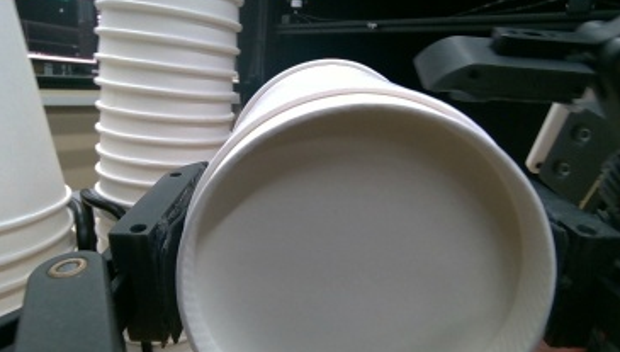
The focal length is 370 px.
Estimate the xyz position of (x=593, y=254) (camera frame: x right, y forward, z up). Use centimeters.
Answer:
(5.5, 7.2, -1.5)

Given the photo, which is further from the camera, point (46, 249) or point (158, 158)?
point (158, 158)

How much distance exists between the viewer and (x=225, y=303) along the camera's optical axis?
0.073 m

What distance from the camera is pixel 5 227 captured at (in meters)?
0.156

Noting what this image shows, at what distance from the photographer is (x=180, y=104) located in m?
0.212

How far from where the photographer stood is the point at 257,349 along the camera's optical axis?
0.074 metres

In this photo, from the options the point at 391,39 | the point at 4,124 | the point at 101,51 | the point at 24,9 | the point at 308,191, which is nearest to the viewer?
the point at 308,191

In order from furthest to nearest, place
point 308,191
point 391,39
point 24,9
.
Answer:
point 24,9
point 391,39
point 308,191

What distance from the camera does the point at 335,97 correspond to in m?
0.067

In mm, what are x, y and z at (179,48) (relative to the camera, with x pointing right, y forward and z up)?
(-73, 204, 71)

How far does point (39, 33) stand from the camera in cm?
158.3

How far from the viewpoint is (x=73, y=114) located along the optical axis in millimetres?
1443

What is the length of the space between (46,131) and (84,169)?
1.562 metres

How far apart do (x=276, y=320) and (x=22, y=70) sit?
0.175 metres

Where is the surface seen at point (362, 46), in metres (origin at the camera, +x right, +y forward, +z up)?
(0.183, 1.297, 0.450)

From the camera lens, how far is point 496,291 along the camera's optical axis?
0.073 meters

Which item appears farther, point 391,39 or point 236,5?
point 391,39

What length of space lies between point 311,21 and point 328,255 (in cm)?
148.9

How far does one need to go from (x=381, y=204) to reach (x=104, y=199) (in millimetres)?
208

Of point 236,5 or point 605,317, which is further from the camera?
point 236,5

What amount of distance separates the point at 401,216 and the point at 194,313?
0.147ft

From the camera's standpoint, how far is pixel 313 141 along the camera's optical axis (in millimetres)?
67

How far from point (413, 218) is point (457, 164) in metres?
0.013
